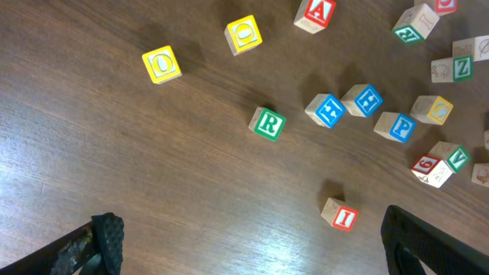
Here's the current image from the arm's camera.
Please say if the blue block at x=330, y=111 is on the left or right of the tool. right
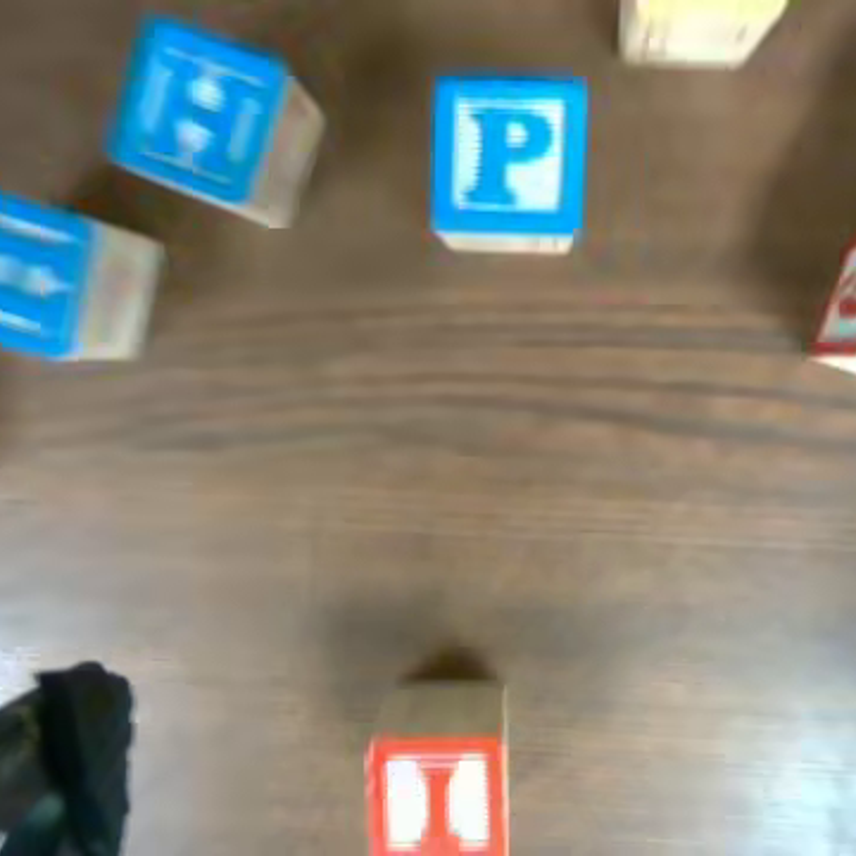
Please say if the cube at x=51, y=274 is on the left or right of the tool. left
